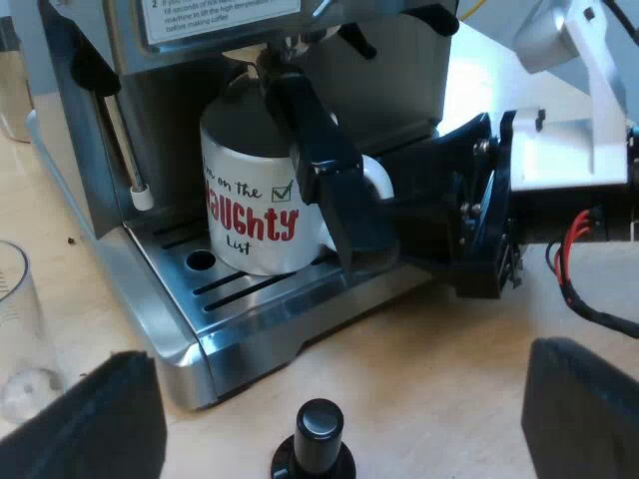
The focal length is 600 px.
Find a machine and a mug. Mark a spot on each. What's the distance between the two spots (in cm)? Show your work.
Machine: at (121, 104), depth ~ 35.2 cm
Mug: at (267, 234), depth ~ 36.4 cm
Gap across the image ~ 11.1 cm
Depth gap = 36.4 - 35.2 = 1.2 cm
Straight-line distance = sqrt(gap across the image**2 + depth gap**2) = sqrt(11.1**2 + 1.2**2) = 11.2 cm
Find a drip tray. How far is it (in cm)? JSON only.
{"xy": [252, 323], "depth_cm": 36.7}
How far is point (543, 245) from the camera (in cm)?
52.2
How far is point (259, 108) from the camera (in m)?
0.350
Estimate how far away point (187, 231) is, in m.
0.416
